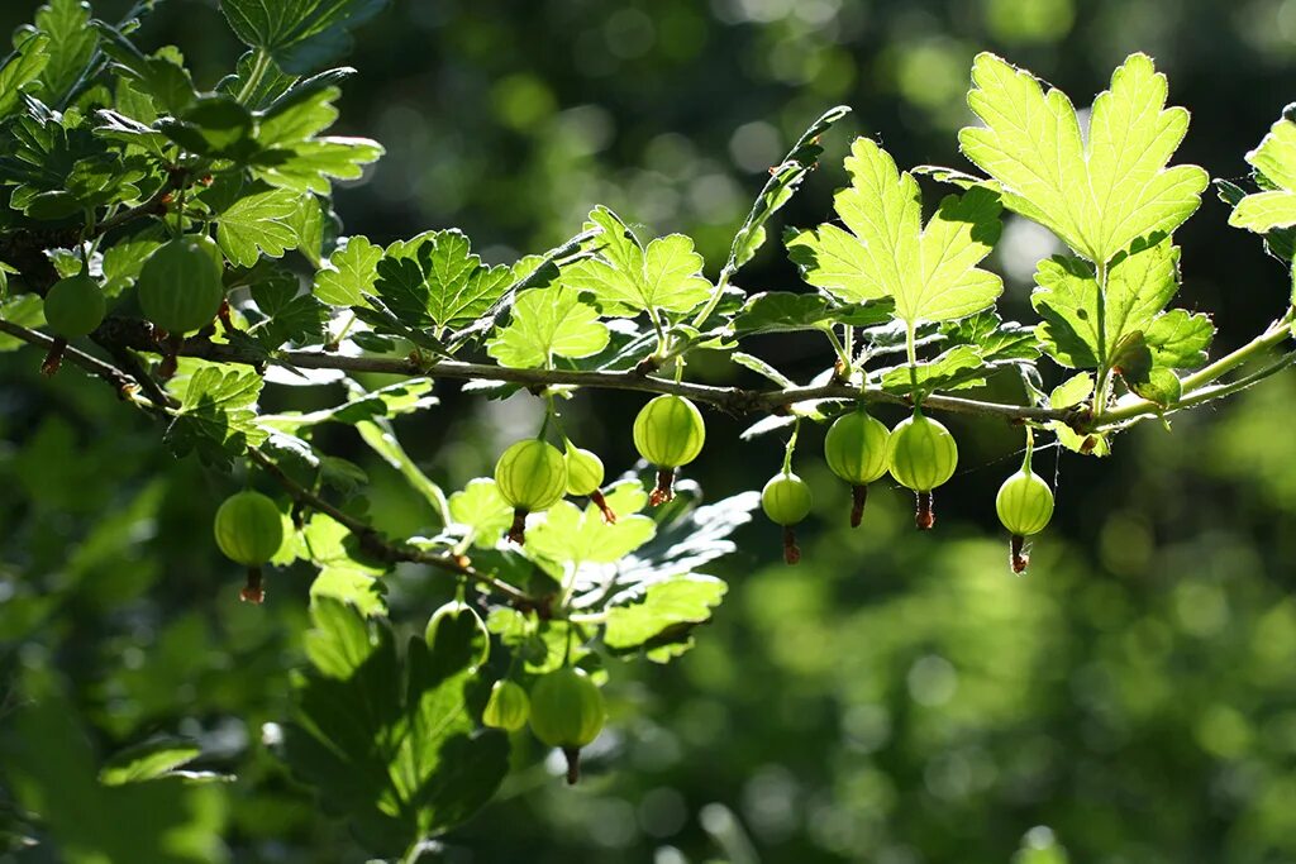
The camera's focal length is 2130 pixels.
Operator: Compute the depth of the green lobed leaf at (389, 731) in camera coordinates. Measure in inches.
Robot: Somewhere near 16.6 in.
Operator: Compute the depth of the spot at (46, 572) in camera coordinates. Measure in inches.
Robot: Somewhere near 21.7 in.
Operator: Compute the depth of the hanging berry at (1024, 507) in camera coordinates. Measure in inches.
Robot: Somewhere near 14.8 in.
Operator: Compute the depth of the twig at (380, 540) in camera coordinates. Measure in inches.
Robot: Somewhere near 15.6 in.
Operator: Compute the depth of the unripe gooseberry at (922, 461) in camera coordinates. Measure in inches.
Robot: Somewhere near 14.1 in.
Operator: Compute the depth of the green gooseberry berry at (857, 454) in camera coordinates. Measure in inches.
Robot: Somewhere near 14.2 in.
